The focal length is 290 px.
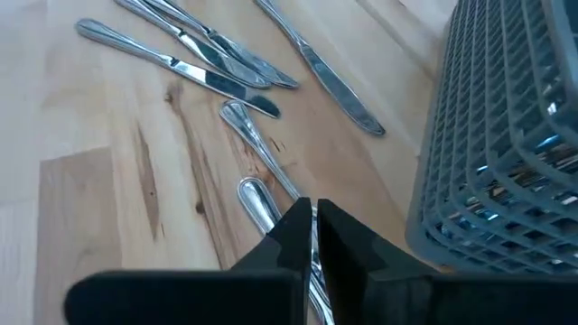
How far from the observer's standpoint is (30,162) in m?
0.198

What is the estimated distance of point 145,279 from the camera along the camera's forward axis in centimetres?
3.4

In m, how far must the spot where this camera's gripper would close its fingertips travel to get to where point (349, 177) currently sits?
0.114

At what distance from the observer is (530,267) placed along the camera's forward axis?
15.4cm

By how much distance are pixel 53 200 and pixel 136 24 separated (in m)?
0.193

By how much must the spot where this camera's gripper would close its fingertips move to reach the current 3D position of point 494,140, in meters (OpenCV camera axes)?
(0.084, -0.028, 0.024)

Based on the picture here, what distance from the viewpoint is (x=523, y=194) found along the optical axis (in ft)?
0.401

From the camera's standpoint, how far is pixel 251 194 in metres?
0.201

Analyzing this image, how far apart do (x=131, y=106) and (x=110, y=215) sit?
9.4 cm

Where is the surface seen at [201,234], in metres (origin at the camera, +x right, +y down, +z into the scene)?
(-0.054, 0.046, 0.183)

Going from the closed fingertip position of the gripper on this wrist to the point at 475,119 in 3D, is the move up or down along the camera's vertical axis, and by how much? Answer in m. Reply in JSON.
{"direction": "up", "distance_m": 0.041}

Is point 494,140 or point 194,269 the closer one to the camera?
point 494,140

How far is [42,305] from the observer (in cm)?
15.4

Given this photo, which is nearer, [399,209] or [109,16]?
[399,209]

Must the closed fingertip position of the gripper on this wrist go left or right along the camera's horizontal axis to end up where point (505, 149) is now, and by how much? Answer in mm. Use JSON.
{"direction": "right", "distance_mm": 83}

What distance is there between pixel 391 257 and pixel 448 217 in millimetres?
113

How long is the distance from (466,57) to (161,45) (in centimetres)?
26.5

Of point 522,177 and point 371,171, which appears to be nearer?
point 522,177

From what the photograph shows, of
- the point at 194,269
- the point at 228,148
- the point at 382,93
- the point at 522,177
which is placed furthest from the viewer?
the point at 382,93

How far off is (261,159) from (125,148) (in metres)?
0.098

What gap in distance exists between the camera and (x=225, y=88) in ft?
0.832

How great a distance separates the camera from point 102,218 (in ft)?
0.599

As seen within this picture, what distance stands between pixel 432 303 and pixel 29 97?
0.300 metres

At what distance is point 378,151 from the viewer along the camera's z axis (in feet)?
0.767

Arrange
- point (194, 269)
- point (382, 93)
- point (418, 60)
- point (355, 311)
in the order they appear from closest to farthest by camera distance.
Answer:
point (355, 311)
point (194, 269)
point (382, 93)
point (418, 60)

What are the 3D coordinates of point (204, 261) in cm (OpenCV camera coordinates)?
(-4.9, 6.0, 17.4)

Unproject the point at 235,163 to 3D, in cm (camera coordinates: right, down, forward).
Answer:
(-3.8, 0.2, 21.4)
